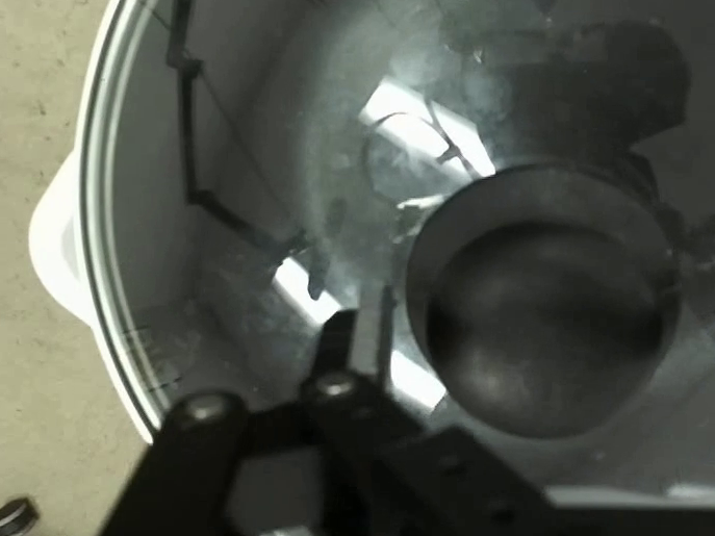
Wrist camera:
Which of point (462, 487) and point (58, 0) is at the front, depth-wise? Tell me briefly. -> Going with point (462, 487).
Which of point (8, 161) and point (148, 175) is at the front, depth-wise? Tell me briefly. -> Going with point (148, 175).
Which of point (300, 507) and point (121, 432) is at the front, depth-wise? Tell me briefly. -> Going with point (300, 507).
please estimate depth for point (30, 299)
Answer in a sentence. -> It's 1370 millimetres away.
